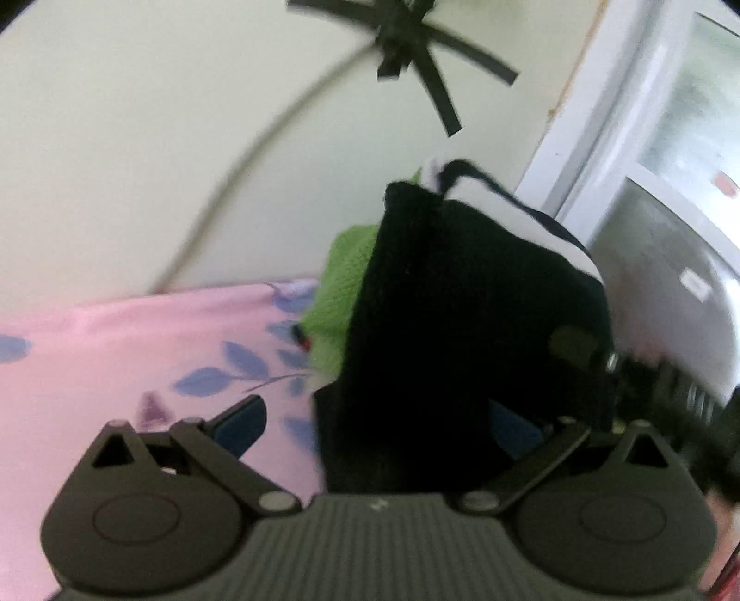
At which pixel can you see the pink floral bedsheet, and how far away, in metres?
[115,351], 0.178 metres

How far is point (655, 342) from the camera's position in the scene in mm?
314

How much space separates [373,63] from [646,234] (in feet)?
1.146

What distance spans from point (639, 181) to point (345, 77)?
0.348m

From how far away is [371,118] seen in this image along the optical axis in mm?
235

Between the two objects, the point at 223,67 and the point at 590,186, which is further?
the point at 590,186

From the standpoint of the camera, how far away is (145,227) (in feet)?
0.632

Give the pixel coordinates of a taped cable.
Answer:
(407, 41)

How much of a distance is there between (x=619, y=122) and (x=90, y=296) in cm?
56.1

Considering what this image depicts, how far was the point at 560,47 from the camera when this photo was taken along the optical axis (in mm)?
261

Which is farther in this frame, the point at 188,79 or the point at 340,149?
the point at 340,149

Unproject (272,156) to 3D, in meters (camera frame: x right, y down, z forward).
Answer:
(-0.076, -0.112, 0.217)

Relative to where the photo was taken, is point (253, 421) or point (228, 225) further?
point (228, 225)

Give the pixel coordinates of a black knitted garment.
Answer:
(462, 333)

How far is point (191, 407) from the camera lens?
0.580 ft

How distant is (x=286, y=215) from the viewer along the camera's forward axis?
0.848ft

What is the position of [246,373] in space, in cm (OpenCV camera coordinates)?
(-8.7, 3.9, 21.0)

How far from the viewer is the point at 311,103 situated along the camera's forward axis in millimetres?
202

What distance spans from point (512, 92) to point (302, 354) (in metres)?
0.332

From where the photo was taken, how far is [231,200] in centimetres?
22.1
